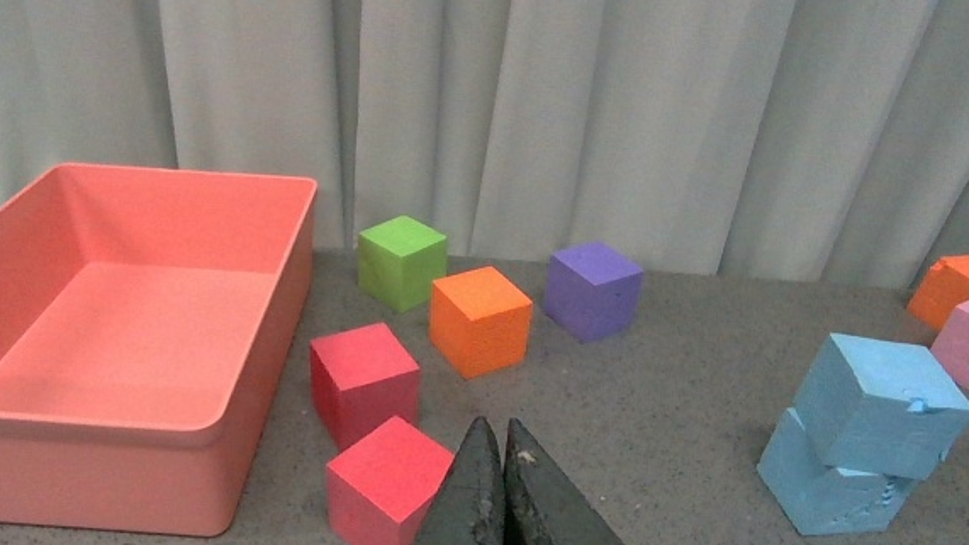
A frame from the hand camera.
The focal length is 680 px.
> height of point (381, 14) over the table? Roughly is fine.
about 244 millimeters
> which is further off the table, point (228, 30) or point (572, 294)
point (228, 30)
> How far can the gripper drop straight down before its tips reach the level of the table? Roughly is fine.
about 272 millimeters
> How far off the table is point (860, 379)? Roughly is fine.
about 120 millimeters
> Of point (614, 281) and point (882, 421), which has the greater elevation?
point (882, 421)
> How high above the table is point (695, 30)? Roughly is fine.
about 246 millimeters
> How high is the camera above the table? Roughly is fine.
about 342 millimeters
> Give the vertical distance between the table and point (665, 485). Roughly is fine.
about 0 millimeters
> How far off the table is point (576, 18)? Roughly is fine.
about 250 millimeters
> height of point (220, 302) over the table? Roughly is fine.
about 0 millimeters
